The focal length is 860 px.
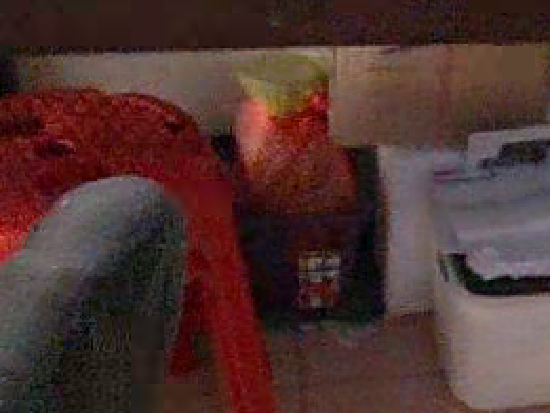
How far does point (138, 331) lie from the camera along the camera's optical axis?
88 millimetres

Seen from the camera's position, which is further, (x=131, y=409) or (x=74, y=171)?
(x=74, y=171)

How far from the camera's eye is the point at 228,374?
2.971 ft

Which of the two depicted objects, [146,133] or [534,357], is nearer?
[146,133]

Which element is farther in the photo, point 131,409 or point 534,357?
point 534,357

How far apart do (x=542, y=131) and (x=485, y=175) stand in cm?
9.6

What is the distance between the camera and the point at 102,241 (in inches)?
3.41

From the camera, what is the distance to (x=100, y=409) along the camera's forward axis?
7.8 centimetres

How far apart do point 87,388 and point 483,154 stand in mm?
1081

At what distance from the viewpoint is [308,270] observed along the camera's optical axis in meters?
1.253

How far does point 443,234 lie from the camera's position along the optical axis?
1.030 m

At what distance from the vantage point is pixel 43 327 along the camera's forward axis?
74 millimetres

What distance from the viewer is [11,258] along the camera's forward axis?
0.279ft

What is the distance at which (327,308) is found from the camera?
1.296m

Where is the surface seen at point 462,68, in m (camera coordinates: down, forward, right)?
(-0.181, 1.092, 0.246)

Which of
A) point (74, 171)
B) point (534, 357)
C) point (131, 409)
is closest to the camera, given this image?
point (131, 409)

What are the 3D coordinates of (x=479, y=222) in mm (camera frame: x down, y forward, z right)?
(20, 1034, 253)

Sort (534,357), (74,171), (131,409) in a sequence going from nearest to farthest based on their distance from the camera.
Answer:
(131,409) → (74,171) → (534,357)

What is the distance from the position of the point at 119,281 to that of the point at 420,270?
117.2 cm

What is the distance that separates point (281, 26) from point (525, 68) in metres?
0.608

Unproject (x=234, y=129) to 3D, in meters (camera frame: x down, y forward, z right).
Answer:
(-0.110, 1.233, -0.053)

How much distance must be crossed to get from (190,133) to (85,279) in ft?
2.589
